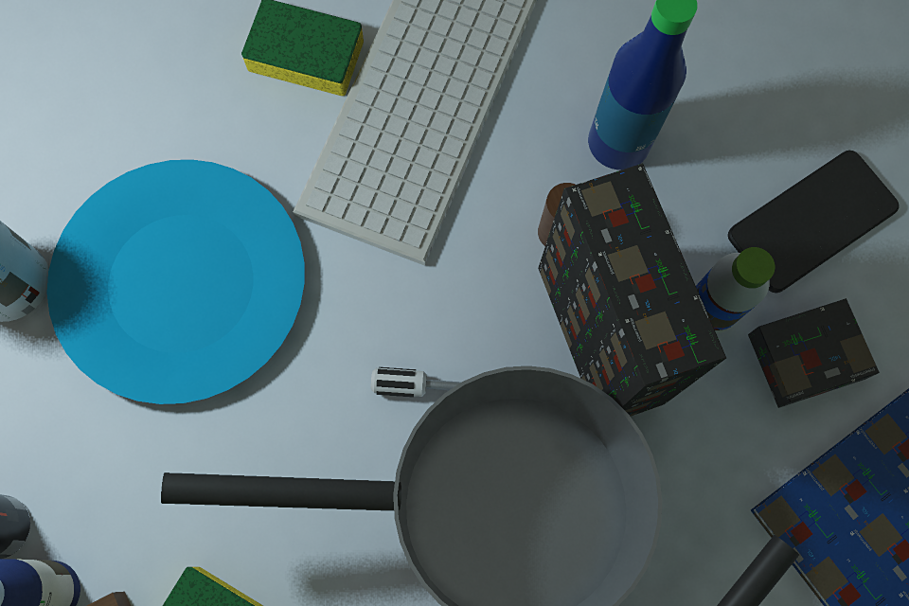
### Determine whether the box at pixel 812,352 is positioned at a distance of less than 1 metre from the camera.
yes

### Give me the depth of the bottle at pixel 736,286. No need to be exact.
0.77 metres

### Find the distance between the plate at pixel 175,281 and the camera. No need to be exact.
0.88 metres

